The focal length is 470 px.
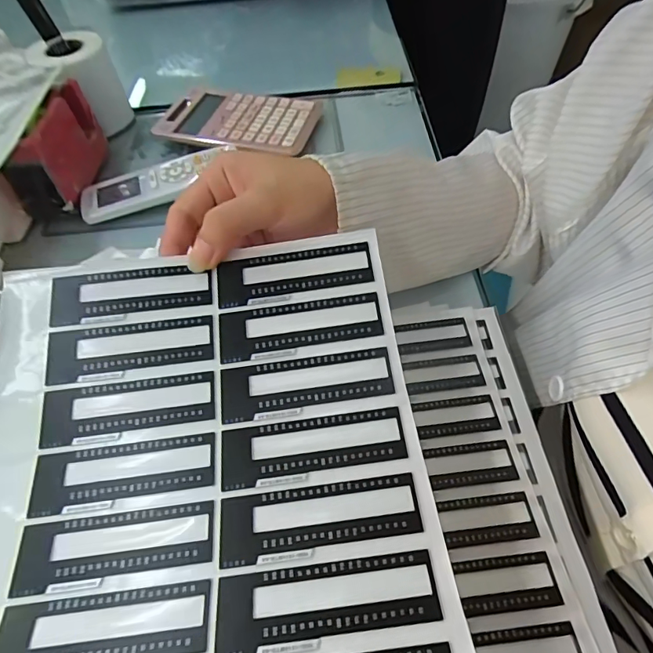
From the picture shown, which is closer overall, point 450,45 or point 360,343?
point 360,343

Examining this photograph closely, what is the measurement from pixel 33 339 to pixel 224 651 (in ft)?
0.599

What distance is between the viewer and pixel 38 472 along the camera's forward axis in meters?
0.228

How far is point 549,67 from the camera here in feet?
4.532

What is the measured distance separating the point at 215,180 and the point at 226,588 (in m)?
0.215

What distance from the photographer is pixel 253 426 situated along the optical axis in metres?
0.231

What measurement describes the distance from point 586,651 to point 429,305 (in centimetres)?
22.8

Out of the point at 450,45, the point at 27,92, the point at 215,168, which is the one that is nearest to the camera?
the point at 215,168

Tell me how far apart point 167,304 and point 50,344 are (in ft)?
0.209

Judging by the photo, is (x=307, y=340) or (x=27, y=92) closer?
(x=307, y=340)

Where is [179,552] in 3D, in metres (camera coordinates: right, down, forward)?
(-0.063, 0.098, 0.203)

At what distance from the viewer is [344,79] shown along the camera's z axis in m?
0.642

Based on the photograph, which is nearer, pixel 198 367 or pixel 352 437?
pixel 352 437

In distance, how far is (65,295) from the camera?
262mm

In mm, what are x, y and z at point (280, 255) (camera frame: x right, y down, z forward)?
(-26, -40, 269)

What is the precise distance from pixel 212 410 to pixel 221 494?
0.138ft

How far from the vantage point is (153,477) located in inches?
8.75

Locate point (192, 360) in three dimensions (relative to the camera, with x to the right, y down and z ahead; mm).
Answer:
(-71, 18, 249)

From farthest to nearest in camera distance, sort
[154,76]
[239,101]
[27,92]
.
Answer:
1. [154,76]
2. [239,101]
3. [27,92]

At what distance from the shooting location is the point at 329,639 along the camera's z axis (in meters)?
0.175

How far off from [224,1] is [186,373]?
0.856m

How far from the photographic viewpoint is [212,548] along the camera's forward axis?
0.202 meters

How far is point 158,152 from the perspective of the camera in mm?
543
